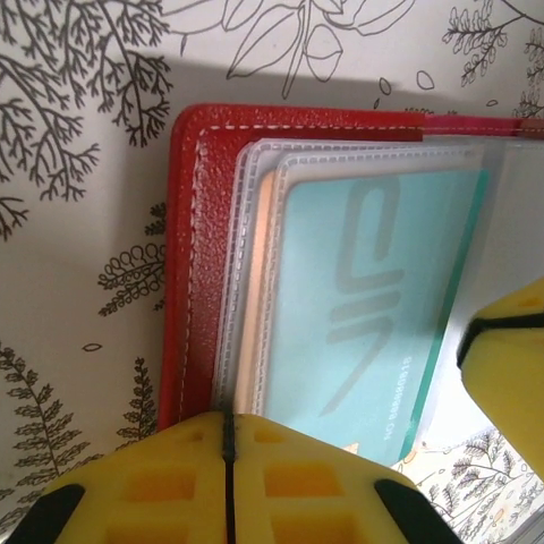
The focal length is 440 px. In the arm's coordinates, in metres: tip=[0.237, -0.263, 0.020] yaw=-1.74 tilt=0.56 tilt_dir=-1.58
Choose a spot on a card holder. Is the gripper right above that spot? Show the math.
Card holder: pixel (189, 260)
Spot straight below the gripper: (210, 414)
Error right in the picture: about -0.007 m
Error up in the picture: about 0.040 m
Picture right, in the arm's axes = (cos(yaw), sin(yaw)) = (cos(-1.74), sin(-1.74)) = (-0.168, -0.986)
Picture up, in the arm's axes = (-sin(yaw), cos(yaw)) = (0.986, -0.168)
Move = error right * picture right + error up * picture up = -0.007 * (-0.168, -0.986) + 0.040 * (0.986, -0.168) = (0.041, 0.000) m
Goal = tip + move = (0.237, -0.263) + (0.041, 0.000) = (0.278, -0.263) m
Length of the move = sqrt(0.041^2 + 0.000^2) = 0.041 m
Lined up (within 0.02 m)? 0.041 >= 0.02, so no
